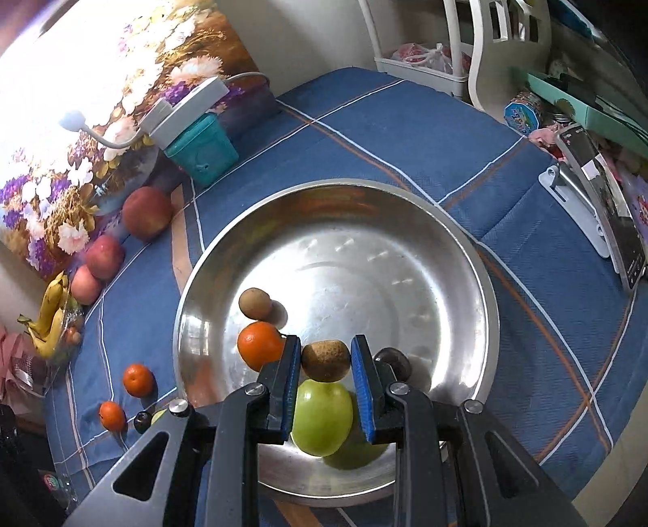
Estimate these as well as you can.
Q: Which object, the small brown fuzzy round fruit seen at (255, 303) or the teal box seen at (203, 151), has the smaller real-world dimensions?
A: The small brown fuzzy round fruit.
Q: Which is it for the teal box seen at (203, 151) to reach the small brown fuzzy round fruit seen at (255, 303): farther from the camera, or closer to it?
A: Closer.
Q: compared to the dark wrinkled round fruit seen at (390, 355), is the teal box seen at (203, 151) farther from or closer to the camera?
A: Farther.
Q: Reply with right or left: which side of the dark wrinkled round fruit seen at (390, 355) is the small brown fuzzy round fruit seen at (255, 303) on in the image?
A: Left.
